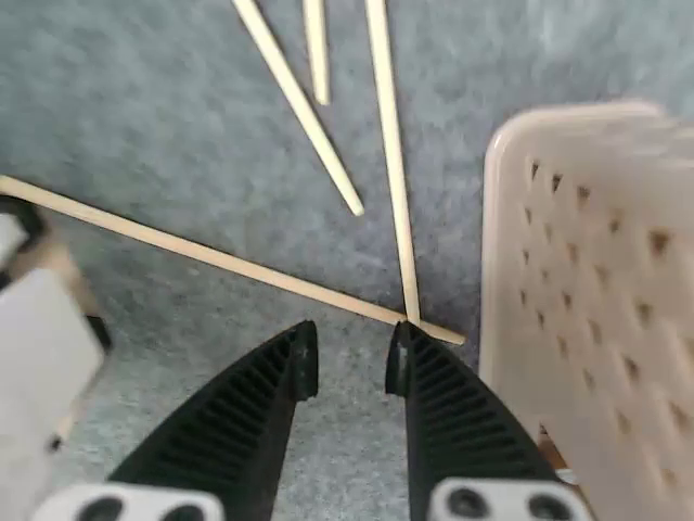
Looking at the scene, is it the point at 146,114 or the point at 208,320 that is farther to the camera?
the point at 208,320

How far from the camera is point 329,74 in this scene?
0.559ft

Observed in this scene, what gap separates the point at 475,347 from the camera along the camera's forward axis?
0.223m

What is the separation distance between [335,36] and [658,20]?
0.114m

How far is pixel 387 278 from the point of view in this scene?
8.04 inches

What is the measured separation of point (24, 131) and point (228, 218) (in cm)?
7.4

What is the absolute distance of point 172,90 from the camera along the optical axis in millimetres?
168

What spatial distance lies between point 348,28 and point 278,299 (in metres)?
0.106

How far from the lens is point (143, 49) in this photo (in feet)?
0.534

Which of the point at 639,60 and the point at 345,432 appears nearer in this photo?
the point at 639,60

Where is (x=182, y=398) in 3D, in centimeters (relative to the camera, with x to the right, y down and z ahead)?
(-7.8, 6.2, 22.1)

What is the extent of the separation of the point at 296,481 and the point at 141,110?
18.5 cm

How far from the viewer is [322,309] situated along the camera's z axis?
0.208 meters

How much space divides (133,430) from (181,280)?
0.271 feet

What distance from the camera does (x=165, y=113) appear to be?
171 millimetres

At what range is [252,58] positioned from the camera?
16.6 centimetres

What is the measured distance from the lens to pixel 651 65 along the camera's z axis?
0.178 metres

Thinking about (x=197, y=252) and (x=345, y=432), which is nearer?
(x=197, y=252)

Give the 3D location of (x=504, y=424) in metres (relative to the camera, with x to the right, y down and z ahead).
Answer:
(0.029, 0.032, 0.096)

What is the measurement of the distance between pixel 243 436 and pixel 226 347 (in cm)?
12.4

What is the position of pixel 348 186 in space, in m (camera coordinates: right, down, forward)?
(-0.003, -0.028, 0.183)
